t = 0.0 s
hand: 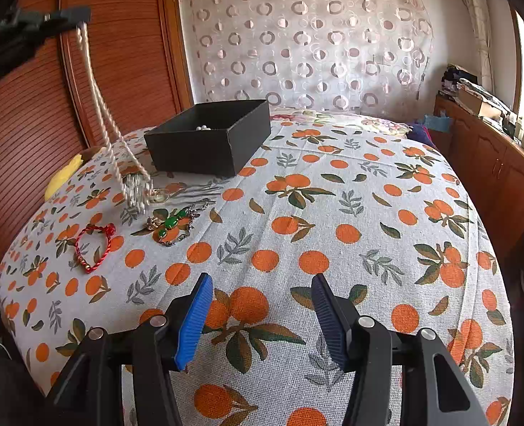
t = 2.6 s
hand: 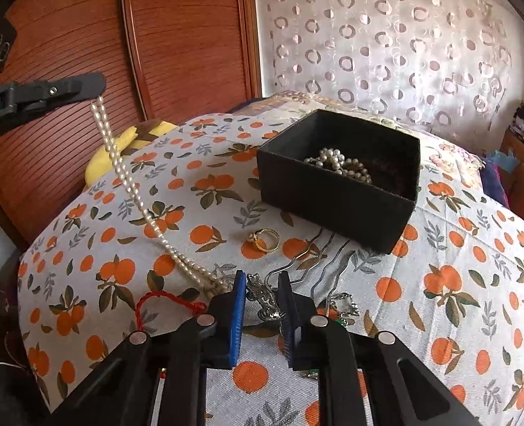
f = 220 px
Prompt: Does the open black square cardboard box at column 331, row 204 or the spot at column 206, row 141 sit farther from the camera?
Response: spot at column 206, row 141

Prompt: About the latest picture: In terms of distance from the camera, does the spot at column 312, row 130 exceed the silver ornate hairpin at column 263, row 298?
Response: Yep.

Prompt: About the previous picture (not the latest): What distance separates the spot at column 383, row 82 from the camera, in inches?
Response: 59.7

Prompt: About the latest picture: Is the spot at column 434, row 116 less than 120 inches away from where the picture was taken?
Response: Yep.

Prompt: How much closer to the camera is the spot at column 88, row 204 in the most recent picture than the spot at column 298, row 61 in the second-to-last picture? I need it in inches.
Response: 55.7

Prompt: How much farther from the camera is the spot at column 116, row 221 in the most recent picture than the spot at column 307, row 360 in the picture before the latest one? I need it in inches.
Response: 4.3

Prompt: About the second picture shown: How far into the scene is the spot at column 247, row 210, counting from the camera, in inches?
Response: 8.1

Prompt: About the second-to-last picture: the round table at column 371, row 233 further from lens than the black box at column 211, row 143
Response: Nope.

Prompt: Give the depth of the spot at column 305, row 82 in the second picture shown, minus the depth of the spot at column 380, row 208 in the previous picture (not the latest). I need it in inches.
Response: 66.1

